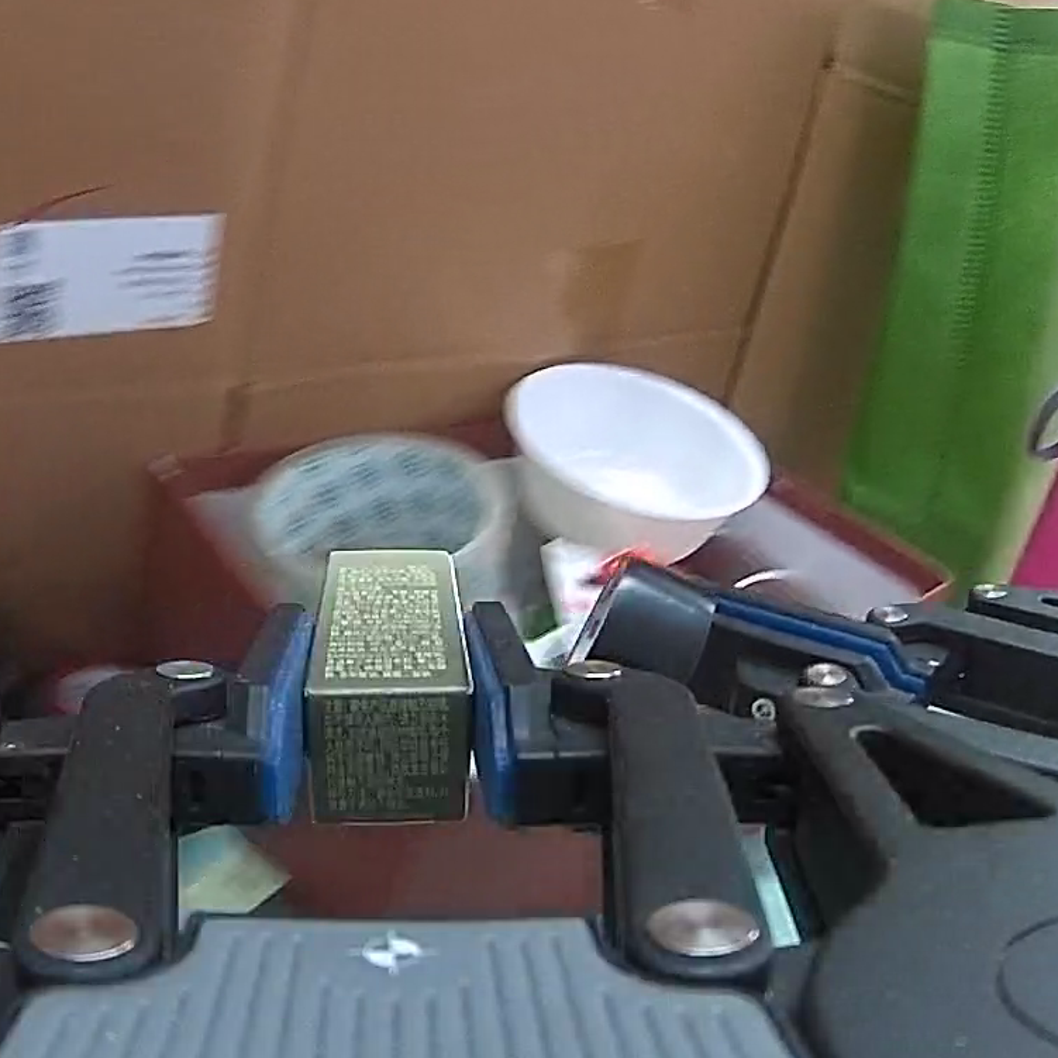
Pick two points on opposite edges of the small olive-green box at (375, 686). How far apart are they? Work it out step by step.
Real span ≈ 1.8 cm
Edge pixels: (307, 686), (471, 686)
Span in the image = 471 - 307 = 164 px
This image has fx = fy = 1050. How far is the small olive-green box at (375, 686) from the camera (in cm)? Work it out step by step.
Depth = focal length * real span / span in the image = 1050 * 1.8 / 164 = 11.5 cm
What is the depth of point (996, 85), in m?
0.506
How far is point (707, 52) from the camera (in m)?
0.470
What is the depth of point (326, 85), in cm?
35.8
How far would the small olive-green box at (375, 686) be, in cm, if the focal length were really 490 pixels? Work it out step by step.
Depth = focal length * real span / span in the image = 490 * 1.8 / 164 = 5.4 cm
